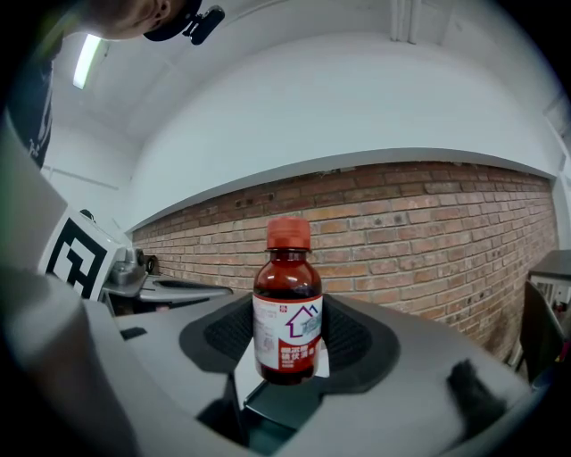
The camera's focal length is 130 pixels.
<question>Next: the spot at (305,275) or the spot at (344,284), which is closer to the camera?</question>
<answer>spot at (305,275)</answer>
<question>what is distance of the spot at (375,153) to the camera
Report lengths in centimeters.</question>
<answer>39</answer>
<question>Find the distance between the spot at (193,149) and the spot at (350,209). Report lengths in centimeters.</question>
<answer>93</answer>
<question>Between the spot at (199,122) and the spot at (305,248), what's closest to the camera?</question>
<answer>spot at (305,248)</answer>
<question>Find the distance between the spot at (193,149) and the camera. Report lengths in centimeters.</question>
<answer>65</answer>
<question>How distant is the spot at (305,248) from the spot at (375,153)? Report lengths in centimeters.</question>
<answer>51</answer>
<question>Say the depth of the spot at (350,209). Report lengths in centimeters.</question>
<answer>51</answer>
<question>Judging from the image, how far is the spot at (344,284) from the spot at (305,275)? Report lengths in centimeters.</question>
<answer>49</answer>
